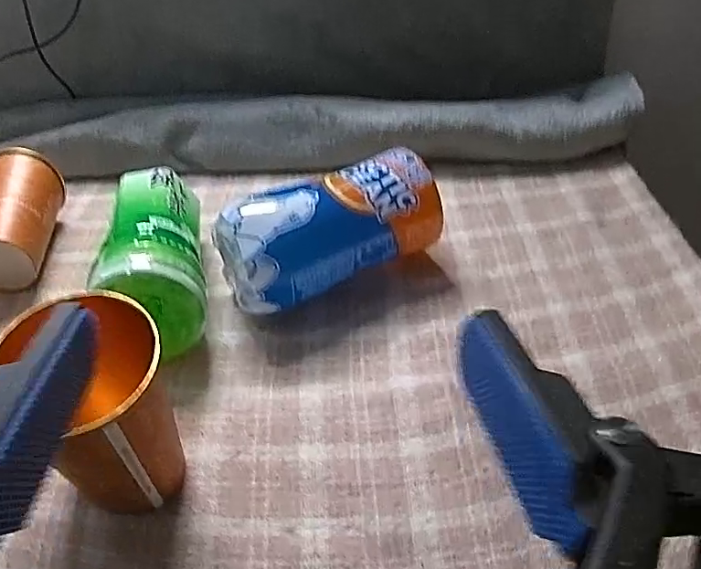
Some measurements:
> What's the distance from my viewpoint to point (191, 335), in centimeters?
29.1cm
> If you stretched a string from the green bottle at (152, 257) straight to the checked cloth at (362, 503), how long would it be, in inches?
6.2in
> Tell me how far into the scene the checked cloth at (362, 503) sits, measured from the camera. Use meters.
0.237m
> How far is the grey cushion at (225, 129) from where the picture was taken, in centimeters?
42.6cm
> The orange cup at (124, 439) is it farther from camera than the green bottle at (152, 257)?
no
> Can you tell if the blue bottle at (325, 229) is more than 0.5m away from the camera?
no
